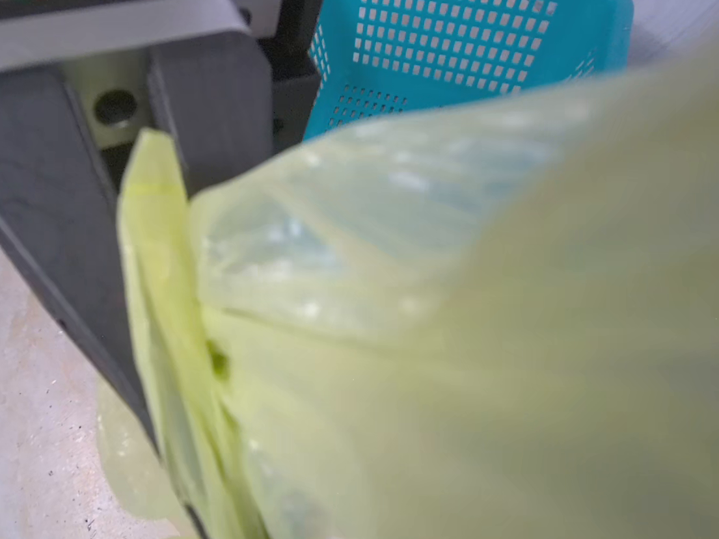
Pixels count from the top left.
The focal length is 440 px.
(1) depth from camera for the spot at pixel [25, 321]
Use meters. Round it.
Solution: 0.35 m
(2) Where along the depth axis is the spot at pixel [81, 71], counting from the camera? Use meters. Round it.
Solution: 0.06 m
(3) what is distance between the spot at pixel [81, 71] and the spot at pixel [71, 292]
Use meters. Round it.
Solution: 0.03 m
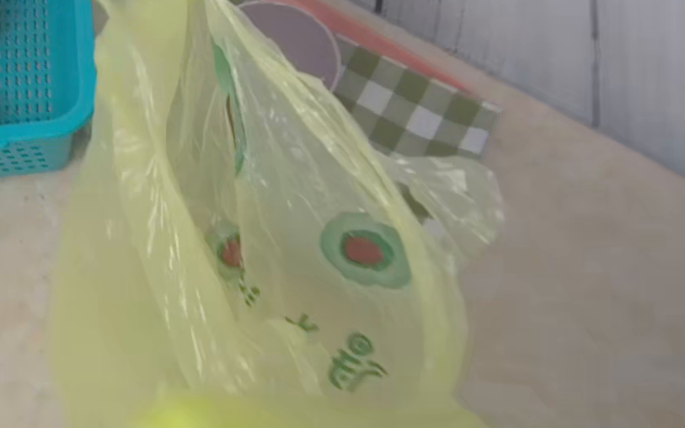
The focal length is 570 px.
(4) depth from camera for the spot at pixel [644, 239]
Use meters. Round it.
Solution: 0.55 m
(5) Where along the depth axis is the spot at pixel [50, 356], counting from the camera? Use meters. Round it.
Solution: 0.38 m
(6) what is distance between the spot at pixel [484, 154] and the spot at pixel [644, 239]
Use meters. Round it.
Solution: 0.14 m
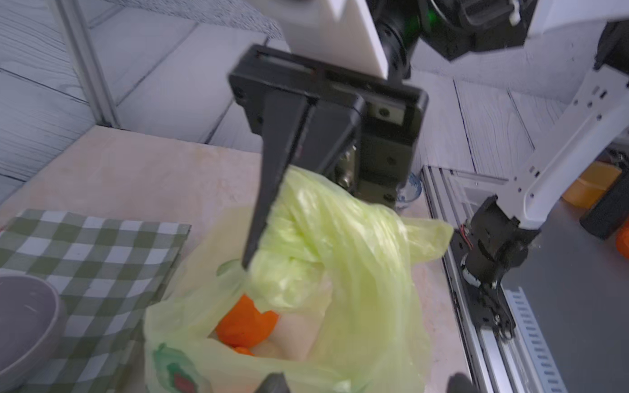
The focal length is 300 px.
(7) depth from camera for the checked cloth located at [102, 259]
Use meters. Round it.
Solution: 0.44 m
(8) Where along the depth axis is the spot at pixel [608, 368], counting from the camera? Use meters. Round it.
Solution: 0.40 m
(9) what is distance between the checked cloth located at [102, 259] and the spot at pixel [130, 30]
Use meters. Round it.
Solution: 0.40 m
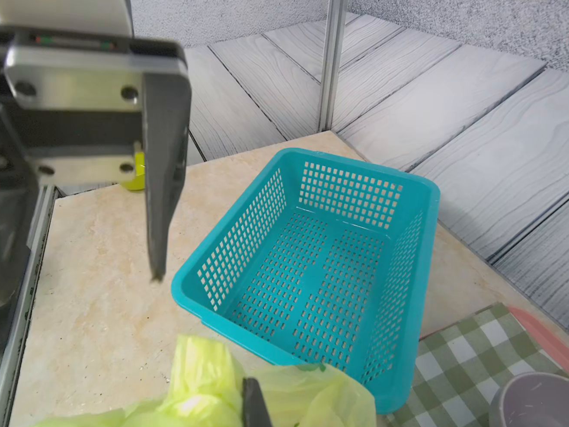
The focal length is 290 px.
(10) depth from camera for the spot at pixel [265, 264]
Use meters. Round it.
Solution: 0.47 m
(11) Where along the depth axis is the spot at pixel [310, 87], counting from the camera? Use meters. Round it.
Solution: 0.78 m
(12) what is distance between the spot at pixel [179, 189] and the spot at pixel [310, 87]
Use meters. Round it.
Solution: 0.74 m
